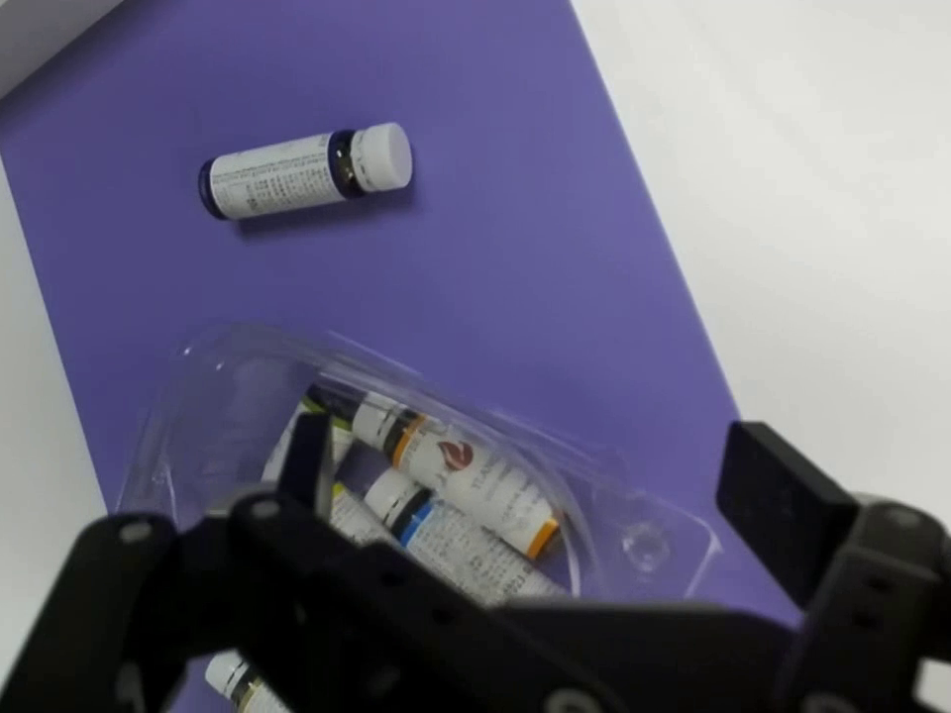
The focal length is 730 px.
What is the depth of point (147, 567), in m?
0.10
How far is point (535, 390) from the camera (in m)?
0.25
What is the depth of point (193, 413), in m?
0.31
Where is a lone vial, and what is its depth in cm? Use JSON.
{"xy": [283, 176], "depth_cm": 25.4}
